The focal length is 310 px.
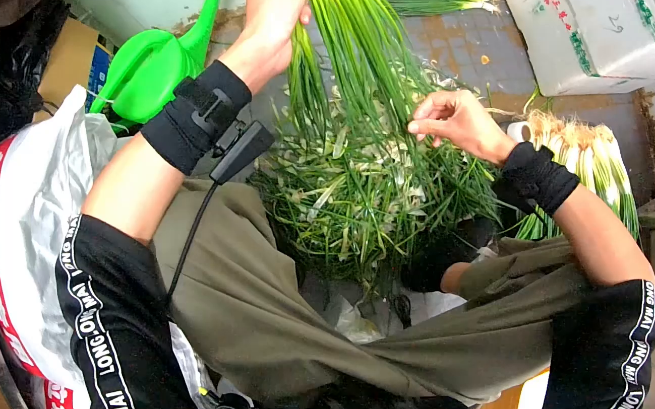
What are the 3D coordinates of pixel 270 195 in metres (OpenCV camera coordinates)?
(-0.145, -0.022, 0.778)

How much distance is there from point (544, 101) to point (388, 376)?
93.2cm

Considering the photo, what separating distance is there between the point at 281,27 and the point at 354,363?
0.379 m

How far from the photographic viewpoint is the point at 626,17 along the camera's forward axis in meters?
0.311

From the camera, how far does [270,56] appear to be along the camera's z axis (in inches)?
9.63

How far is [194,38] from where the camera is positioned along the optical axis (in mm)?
611

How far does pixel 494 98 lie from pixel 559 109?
11.02 inches

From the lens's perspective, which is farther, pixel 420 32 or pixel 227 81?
pixel 420 32

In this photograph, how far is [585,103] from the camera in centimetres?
71.1

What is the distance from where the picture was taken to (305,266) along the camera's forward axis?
0.777 metres

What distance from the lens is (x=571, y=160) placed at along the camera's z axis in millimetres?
564

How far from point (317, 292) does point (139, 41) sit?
0.774 m

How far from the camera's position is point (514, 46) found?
30.20 inches

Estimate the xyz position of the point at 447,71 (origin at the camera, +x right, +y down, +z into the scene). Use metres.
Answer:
(0.339, -0.375, 0.769)

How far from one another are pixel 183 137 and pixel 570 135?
0.799m

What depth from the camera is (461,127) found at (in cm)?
35.1

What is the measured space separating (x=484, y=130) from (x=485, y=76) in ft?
1.913

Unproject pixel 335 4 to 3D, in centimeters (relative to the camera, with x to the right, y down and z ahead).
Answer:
(0.5, -21.3, 27.9)

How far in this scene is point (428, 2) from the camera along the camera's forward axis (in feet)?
2.470
